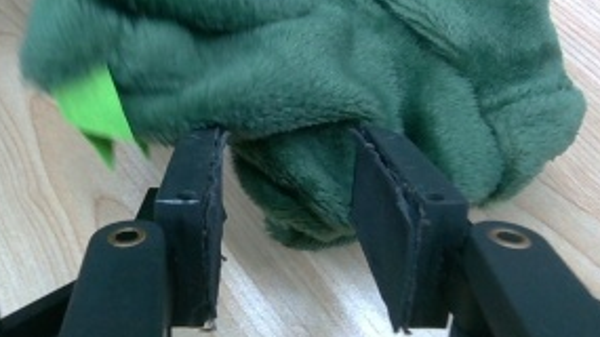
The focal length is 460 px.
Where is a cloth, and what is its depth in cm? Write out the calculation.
Position in the image: (291, 11)
Edges: (22, 64), (563, 64)
Span in pixels = 563 - 22 = 541 px
Physical span ≈ 15.5 cm
Depth = focal length × physical span / span in pixels = 460 × 15.5 / 541 = 13.2 cm
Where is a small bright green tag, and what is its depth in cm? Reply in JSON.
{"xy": [87, 97], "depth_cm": 12.0}
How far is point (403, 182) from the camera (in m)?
0.079
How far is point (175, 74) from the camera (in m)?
0.119
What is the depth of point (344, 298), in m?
0.143
